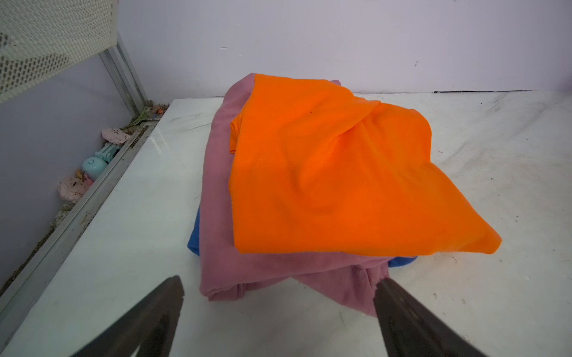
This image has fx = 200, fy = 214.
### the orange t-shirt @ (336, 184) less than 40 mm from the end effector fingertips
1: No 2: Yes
1

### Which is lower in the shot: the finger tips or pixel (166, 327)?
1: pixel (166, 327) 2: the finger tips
1

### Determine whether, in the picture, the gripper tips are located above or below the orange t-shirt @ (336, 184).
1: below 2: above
1

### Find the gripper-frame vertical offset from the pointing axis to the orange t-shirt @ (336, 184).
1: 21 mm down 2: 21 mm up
2

